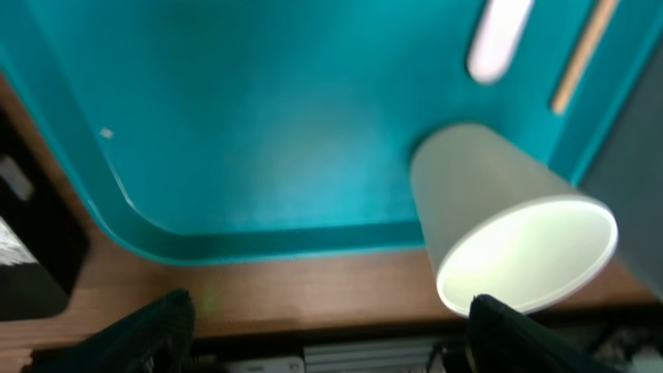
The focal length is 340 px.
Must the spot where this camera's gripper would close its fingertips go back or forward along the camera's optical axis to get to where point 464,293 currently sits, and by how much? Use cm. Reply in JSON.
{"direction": "forward", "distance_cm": 6.6}

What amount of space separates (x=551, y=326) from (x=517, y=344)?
327 mm

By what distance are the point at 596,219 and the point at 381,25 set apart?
0.124 meters

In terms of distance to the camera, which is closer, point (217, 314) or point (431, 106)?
point (431, 106)

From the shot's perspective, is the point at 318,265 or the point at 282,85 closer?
the point at 282,85

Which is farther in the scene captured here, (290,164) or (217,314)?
(217,314)

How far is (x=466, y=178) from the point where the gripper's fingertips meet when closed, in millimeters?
93

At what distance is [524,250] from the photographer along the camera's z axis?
0.545 feet

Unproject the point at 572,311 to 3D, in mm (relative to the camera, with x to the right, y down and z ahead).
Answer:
(243, 125, 337)

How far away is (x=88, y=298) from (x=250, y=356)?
5.61 inches

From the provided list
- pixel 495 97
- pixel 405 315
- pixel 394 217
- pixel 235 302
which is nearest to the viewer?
pixel 495 97

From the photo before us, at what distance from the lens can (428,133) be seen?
0.643 ft

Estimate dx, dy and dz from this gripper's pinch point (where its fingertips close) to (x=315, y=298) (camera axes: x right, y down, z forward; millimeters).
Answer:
(-14, 64, 199)

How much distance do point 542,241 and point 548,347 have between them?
113 mm

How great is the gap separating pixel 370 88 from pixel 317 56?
0.032 metres

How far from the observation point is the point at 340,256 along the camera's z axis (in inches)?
10.38

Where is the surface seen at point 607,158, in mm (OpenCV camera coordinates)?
(160, -17, 193)

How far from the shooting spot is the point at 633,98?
0.175m

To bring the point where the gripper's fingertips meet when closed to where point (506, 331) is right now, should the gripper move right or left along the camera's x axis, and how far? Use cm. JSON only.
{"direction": "right", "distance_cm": 4.1}

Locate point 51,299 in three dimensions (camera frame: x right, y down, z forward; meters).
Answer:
(-0.180, 0.072, 0.213)

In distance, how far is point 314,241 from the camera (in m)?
0.234

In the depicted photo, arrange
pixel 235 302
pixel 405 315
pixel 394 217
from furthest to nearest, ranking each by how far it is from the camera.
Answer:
1. pixel 405 315
2. pixel 235 302
3. pixel 394 217

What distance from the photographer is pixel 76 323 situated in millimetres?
291

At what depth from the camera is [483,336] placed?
0.287 ft

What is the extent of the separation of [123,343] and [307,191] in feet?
0.512

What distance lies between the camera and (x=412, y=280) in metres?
0.289

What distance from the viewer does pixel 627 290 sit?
1.061ft
